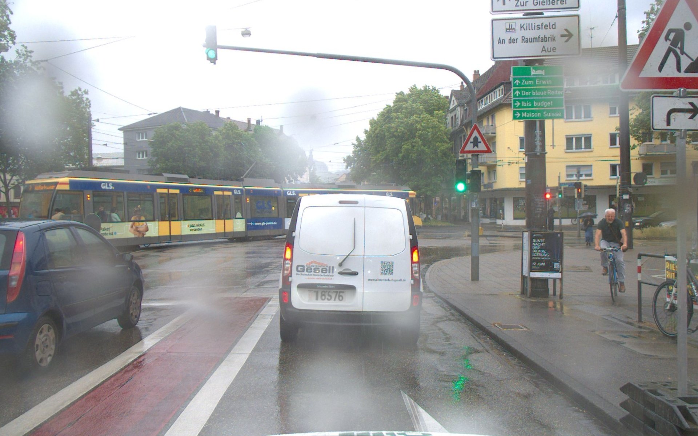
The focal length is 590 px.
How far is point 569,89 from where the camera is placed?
1146cm

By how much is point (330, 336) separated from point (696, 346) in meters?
4.33

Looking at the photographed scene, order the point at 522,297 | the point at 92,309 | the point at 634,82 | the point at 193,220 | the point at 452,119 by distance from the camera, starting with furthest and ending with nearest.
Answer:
the point at 193,220, the point at 452,119, the point at 522,297, the point at 92,309, the point at 634,82

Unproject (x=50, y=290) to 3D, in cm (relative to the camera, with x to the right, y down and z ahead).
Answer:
(-294, 70, 568)

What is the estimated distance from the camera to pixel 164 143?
78661mm

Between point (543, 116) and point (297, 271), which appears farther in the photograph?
point (543, 116)

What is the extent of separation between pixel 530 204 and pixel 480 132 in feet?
11.7

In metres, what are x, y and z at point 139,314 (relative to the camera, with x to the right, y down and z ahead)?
(-3.00, 1.32, 8.17)

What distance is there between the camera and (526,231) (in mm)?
12023

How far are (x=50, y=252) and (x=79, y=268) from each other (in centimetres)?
31

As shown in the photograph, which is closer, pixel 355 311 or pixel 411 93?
pixel 355 311

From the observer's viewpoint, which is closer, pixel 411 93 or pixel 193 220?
pixel 411 93

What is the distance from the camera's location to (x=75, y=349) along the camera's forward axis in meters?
5.69

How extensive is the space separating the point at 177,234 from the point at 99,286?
2232 cm

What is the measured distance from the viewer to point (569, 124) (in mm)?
11501

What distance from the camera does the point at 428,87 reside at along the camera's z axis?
12107 millimetres

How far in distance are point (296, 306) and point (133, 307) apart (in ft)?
8.90

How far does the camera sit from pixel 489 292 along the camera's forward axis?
40.2 feet

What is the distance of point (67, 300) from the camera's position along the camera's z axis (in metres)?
5.82

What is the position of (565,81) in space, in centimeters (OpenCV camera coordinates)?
(408, -246, 1136)

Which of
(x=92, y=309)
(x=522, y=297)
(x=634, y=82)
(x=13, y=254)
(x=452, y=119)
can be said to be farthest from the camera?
(x=452, y=119)

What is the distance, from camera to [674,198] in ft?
177

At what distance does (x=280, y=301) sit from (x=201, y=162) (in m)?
74.4
